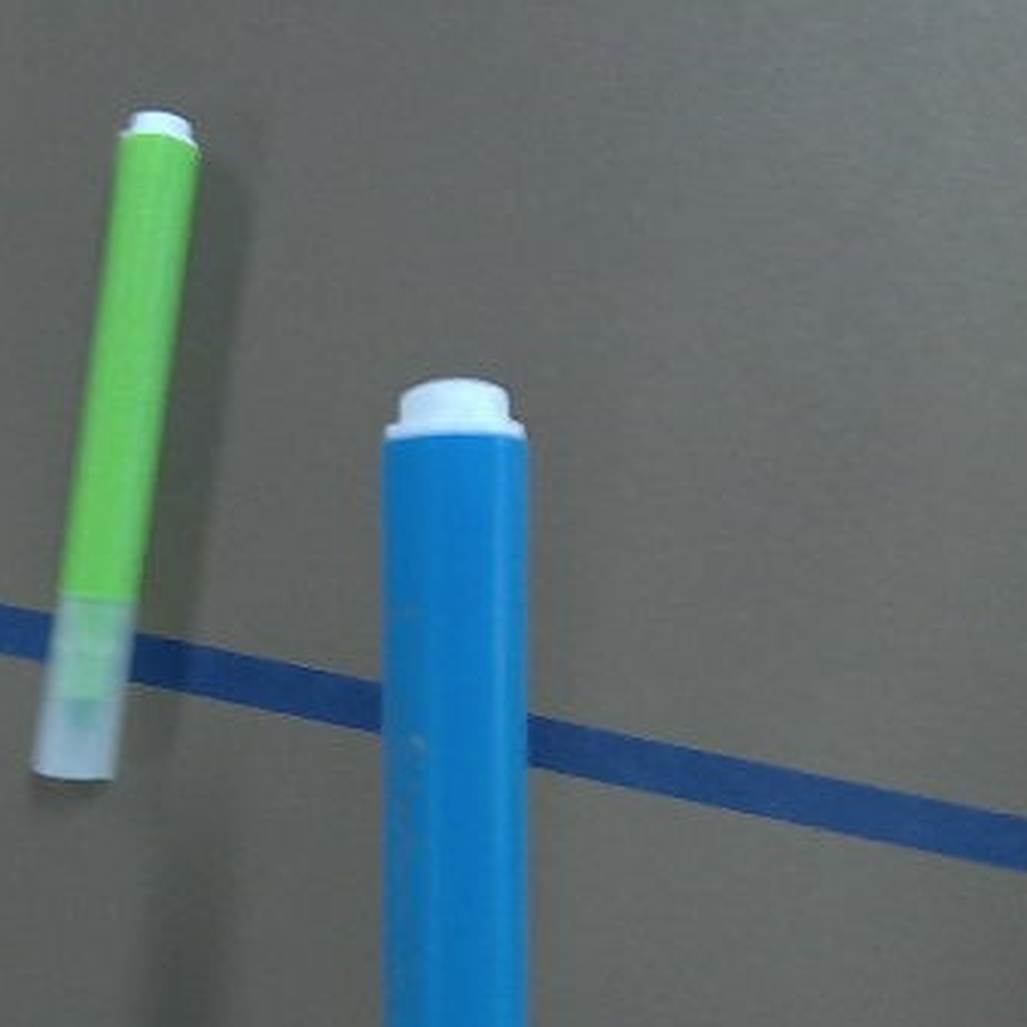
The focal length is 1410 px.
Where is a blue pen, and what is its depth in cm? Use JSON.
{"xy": [458, 452], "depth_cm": 13.4}
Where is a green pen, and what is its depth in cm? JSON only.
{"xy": [153, 202], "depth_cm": 27.3}
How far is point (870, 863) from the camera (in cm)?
26.4
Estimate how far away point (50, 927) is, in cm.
27.9
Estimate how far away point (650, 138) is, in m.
0.277
